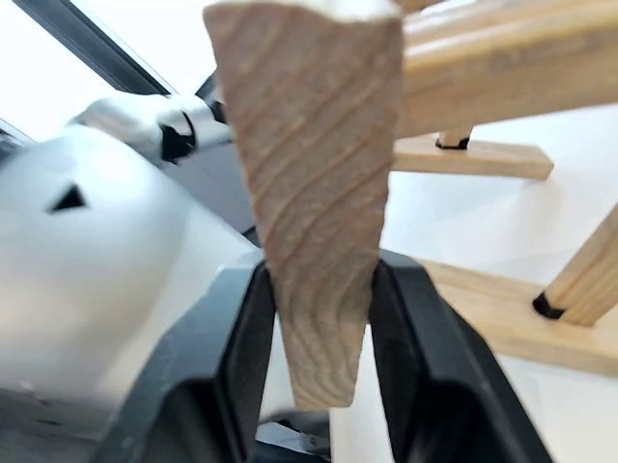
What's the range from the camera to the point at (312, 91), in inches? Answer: I'd estimate 2.3 in.
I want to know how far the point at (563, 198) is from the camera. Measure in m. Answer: 0.263 m or so.
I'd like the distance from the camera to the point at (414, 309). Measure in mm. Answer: Around 64 mm.
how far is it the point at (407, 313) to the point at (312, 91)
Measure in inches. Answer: Roughly 2.0 in.
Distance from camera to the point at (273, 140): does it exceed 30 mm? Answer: yep
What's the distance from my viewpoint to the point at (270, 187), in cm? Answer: It's about 6.8 cm away.
